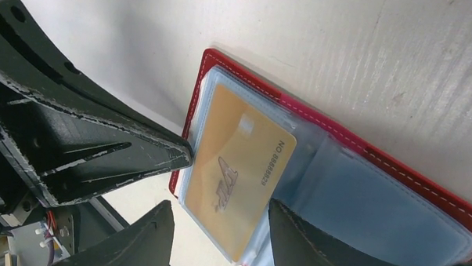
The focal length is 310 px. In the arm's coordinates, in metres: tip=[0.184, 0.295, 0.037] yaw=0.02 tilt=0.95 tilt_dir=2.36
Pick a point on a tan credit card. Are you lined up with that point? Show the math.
Tan credit card: at (245, 151)
Going straight down, the gripper lands at: (243, 198)
Error right in the image ≈ 0.000 m
Error up in the image ≈ 0.025 m
Image right, in the arm's axes = (cos(yaw), sin(yaw)) = (cos(0.02), sin(0.02)) = (1.000, 0.020)
Image up, in the arm's axes = (-sin(yaw), cos(yaw)) = (-0.020, 1.000)
Move = error right × image right + error up × image up = 0.000 × (1.000, 0.020) + 0.025 × (-0.020, 1.000) = (-0.001, 0.025) m
New position = tip + move = (0.184, 0.295) + (-0.001, 0.025) = (0.183, 0.320) m
Length of the move = √((-0.001)² + 0.025²) = 0.025 m
Lined up (within 0.02 m)? 0.025 ≥ 0.02, so no
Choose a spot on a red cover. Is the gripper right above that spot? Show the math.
Red cover: at (455, 207)
Going straight down, the gripper lands at: (243, 198)
Error right in the image ≈ 0.087 m
Error up in the image ≈ 0.015 m, after correcting for the viewing angle (in raw pixels, the point is below the landing spot)
Image right, in the arm's axes = (cos(yaw), sin(yaw)) = (cos(0.02), sin(0.02)) = (1.000, 0.020)
Image up, in the arm's axes = (-sin(yaw), cos(yaw)) = (-0.020, 1.000)
Move = error right × image right + error up × image up = 0.087 × (1.000, 0.020) + 0.015 × (-0.020, 1.000) = (0.087, 0.017) m
New position = tip + move = (0.184, 0.295) + (0.087, 0.017) = (0.271, 0.312) m
Length of the move = √(0.087² + 0.017²) = 0.089 m
Lined up (within 0.02 m)? 0.089 ≥ 0.02, so no
